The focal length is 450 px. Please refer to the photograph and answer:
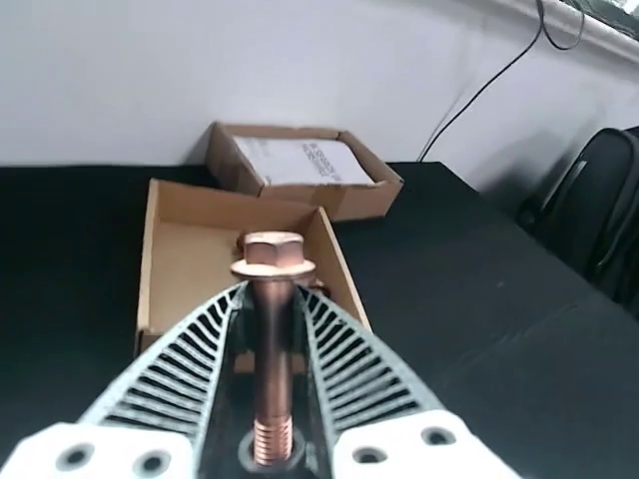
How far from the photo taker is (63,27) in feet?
1.11

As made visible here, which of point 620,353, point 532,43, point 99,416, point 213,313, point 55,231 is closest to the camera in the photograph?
point 99,416

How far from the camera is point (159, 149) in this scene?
0.46m

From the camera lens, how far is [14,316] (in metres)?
0.27

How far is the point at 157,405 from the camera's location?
8.3cm

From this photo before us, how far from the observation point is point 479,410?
36.8 cm

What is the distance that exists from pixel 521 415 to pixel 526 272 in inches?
10.52

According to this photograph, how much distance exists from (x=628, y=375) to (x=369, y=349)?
0.55 meters

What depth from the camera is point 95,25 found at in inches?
13.79

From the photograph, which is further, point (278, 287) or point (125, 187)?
point (125, 187)

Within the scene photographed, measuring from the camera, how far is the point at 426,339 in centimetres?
40.9

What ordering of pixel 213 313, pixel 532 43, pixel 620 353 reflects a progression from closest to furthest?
pixel 213 313 → pixel 620 353 → pixel 532 43

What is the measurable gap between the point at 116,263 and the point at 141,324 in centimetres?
10.4

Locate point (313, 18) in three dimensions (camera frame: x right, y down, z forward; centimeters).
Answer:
(0.3, -21.3, 45.4)

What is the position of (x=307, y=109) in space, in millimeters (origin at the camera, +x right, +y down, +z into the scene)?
(-4, -145, 534)

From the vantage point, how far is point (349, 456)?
73 millimetres

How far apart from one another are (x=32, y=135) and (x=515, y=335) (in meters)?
0.49

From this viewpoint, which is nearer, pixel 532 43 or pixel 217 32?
pixel 217 32

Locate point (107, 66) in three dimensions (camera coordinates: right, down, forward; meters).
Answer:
(-0.168, -0.137, 0.377)

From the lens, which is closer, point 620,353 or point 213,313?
point 213,313

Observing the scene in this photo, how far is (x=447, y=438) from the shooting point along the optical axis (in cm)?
7.6

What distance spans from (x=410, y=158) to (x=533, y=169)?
1.300ft

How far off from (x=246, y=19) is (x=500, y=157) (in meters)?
0.61
